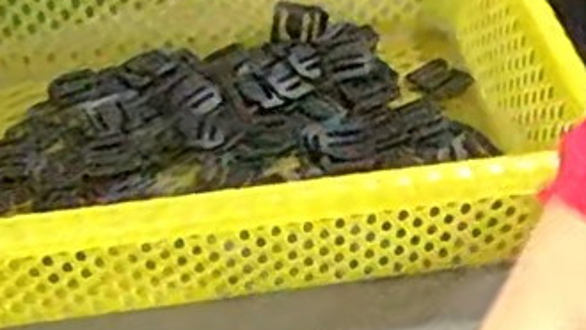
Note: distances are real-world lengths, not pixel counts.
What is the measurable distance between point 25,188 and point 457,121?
24.7 cm

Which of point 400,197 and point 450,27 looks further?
point 450,27

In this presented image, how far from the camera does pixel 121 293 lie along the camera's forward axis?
0.488m

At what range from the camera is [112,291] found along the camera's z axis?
486 millimetres

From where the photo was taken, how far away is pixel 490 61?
1.945 feet

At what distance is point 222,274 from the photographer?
0.485m

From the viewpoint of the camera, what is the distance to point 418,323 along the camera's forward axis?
490 mm

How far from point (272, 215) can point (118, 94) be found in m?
0.205

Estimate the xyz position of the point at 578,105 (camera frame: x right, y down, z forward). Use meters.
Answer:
(0.141, -0.029, 0.499)

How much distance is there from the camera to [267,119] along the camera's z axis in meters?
0.595

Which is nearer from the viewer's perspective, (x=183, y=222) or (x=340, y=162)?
(x=183, y=222)

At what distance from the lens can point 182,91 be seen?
2.015 ft

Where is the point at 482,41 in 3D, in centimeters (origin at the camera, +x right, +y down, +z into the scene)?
(11.3, -7.4, 60.9)

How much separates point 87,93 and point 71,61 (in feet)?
0.137

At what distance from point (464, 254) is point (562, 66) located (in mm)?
109

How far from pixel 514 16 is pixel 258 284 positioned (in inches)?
8.35

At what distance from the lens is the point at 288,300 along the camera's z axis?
1.648ft

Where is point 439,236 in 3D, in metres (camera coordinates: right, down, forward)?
(0.071, 0.035, 0.489)

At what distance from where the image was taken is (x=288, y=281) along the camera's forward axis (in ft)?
1.636

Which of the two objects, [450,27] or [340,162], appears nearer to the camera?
[340,162]

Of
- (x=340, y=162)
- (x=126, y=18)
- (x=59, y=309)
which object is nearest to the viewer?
(x=59, y=309)

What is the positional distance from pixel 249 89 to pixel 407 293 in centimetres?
17.4

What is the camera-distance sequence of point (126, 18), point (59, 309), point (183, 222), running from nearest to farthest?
point (183, 222)
point (59, 309)
point (126, 18)
